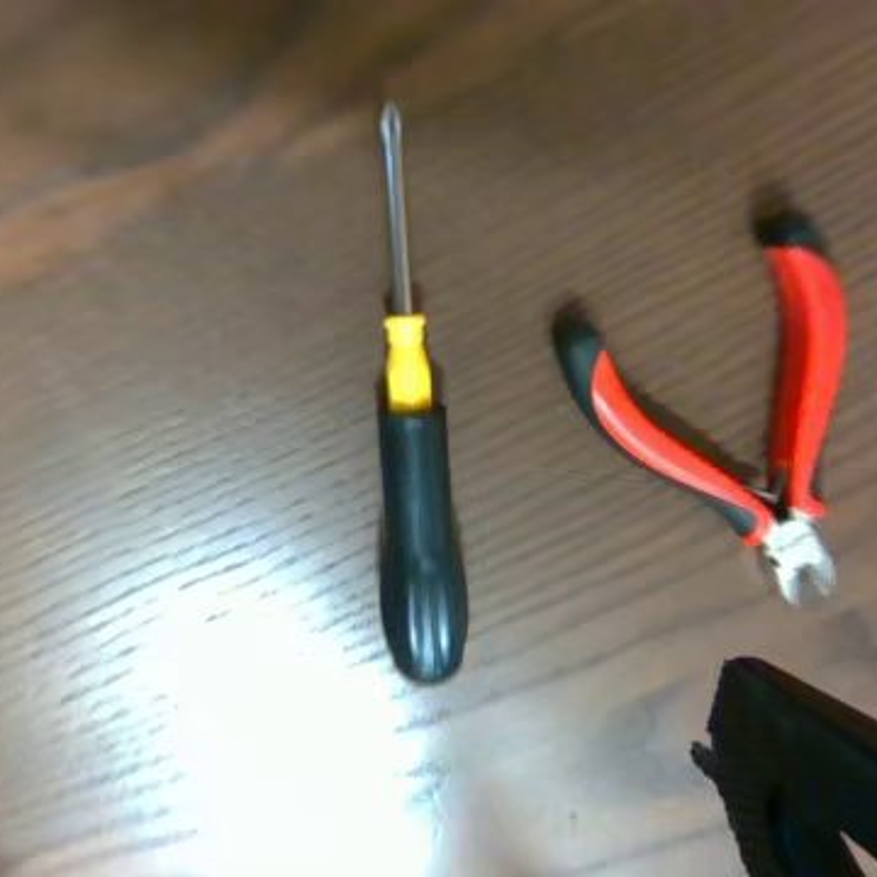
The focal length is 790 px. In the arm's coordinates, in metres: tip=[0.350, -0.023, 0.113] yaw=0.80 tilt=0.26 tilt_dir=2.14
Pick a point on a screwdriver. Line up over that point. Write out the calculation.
Screwdriver: at (422, 559)
Going straight down, the gripper lands at: (301, 481)
Gap right in the picture ≈ 0.032 m
Gap up in the picture ≈ -0.019 m
Picture right, in the arm's axes = (cos(yaw), sin(yaw)) = (cos(0.80), sin(0.80)) = (0.697, 0.717)
Picture up, in the arm's axes = (-sin(yaw), cos(yaw)) = (-0.717, 0.697)
Move = gap right × picture right + gap up × picture up = 0.032 × (0.697, 0.717) + (-0.019) × (-0.717, 0.697) = (0.036, 0.010) m
Target = tip + move = (0.350, -0.023) + (0.036, 0.010) = (0.386, -0.013) m
Distance to move = √(0.036² + 0.010²) = 0.037 m
Lined up to begin with (within 0.02 m)? 0.037 ≥ 0.02, so no
